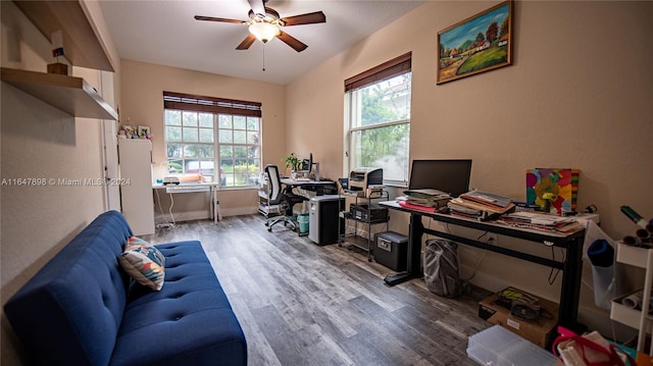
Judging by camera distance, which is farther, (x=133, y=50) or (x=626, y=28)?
(x=133, y=50)

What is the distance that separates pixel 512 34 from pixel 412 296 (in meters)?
2.30

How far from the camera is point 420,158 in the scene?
2.96m

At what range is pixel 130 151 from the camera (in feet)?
12.4

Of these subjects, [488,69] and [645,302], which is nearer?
[645,302]

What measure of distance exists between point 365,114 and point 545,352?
3.12 metres

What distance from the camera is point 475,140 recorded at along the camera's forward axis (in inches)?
96.9

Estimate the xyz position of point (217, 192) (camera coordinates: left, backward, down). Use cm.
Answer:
(215, -529, 18)

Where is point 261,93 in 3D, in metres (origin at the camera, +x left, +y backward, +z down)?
(1.37, -5.66, -1.90)

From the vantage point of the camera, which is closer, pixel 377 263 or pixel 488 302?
pixel 488 302

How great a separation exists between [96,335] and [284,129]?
212 inches

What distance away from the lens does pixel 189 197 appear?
16.6ft

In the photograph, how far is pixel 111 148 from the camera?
330 cm

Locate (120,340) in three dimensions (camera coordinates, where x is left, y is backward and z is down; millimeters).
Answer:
(812, -1056, 621)

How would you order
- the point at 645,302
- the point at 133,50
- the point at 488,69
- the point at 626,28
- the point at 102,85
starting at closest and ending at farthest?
1. the point at 645,302
2. the point at 626,28
3. the point at 488,69
4. the point at 102,85
5. the point at 133,50

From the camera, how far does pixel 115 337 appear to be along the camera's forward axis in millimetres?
1034

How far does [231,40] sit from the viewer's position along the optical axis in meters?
3.70

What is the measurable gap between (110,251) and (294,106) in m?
4.67

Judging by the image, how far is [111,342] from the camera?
0.97 metres

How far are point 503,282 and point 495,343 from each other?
0.85 meters

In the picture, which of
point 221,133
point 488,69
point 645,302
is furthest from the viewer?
point 221,133

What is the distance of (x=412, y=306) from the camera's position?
212 centimetres

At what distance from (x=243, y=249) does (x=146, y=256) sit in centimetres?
198
